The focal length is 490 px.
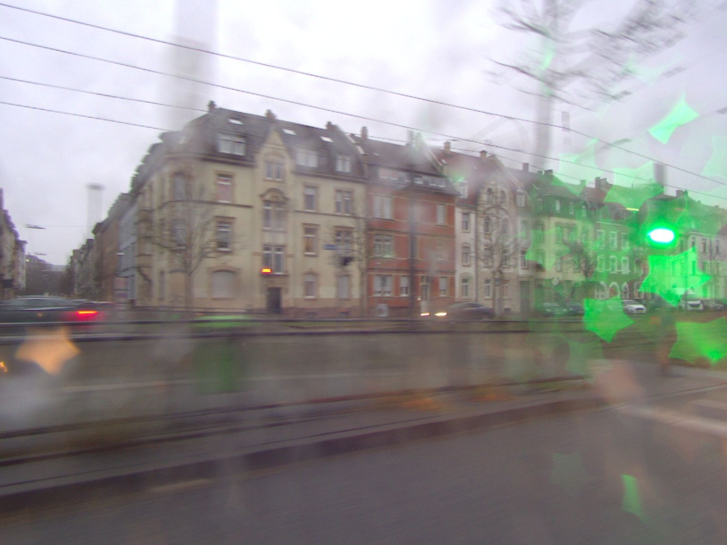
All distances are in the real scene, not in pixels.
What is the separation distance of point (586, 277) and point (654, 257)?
191 feet

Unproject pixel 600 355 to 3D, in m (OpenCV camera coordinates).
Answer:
(5.53, 1.88, 11.71)

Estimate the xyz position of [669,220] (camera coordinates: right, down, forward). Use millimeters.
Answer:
(5598, -904, 9299)

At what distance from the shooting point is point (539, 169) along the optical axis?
8.13m

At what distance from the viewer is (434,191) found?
49.9 meters

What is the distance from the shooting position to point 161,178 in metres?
38.6

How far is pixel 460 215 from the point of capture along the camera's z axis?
51.6 meters

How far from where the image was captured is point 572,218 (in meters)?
61.9

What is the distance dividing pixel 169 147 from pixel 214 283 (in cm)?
3327

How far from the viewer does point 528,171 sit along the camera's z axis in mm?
8244

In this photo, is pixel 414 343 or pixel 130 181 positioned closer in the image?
pixel 414 343

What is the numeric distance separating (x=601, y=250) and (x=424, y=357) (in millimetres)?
67184

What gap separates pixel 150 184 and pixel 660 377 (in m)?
41.1

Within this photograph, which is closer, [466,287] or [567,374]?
[567,374]

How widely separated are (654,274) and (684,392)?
10.4 ft

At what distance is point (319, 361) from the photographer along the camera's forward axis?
5259 millimetres

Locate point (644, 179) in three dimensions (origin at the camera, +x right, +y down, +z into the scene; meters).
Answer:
(5.27, -1.68, 9.56)

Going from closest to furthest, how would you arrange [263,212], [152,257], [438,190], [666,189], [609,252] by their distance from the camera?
[666,189] → [152,257] → [263,212] → [438,190] → [609,252]

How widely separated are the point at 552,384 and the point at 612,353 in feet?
19.8

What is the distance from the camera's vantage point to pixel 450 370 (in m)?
6.18

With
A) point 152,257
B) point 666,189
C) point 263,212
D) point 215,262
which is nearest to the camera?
point 666,189

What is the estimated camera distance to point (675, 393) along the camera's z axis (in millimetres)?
7029

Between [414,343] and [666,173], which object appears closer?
[414,343]
